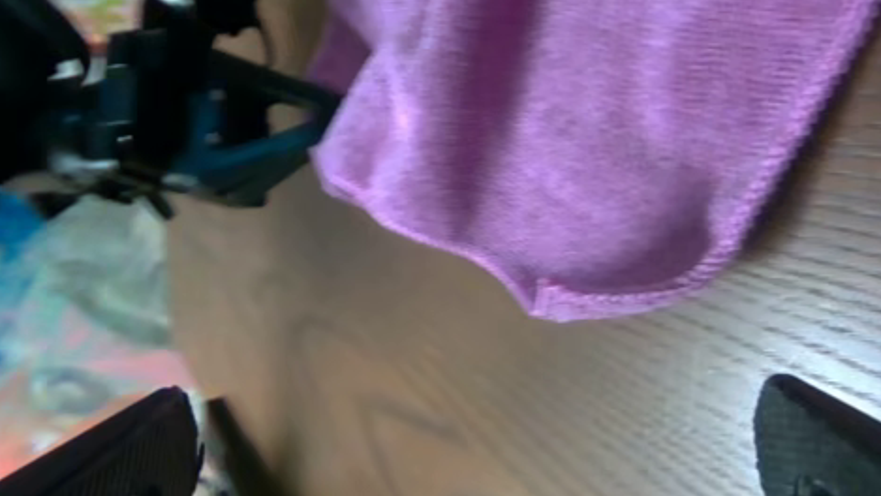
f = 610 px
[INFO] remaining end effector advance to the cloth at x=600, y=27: 11 cm
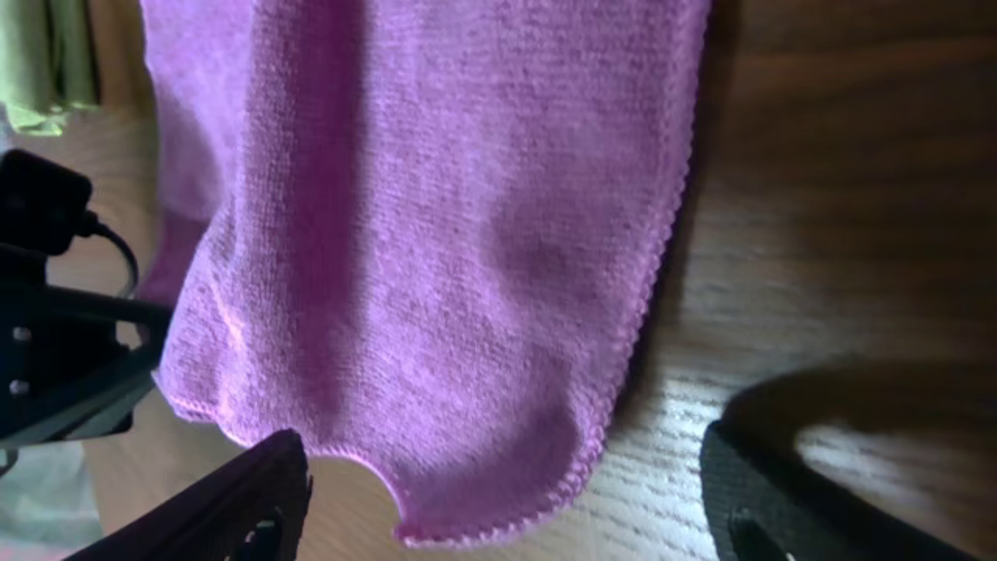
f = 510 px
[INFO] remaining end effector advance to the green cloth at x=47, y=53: 28 cm
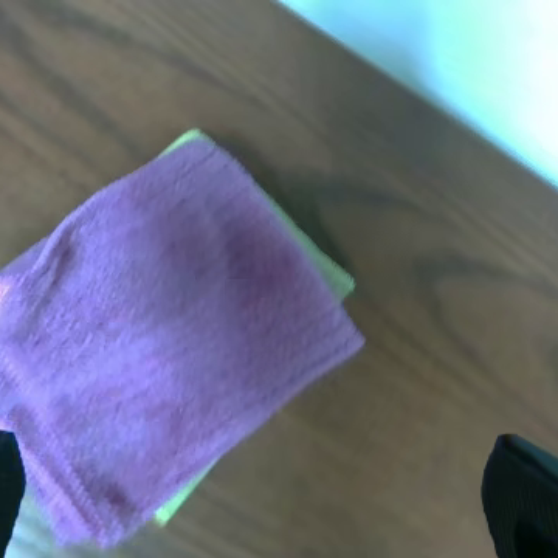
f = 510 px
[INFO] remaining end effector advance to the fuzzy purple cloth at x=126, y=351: 9 cm
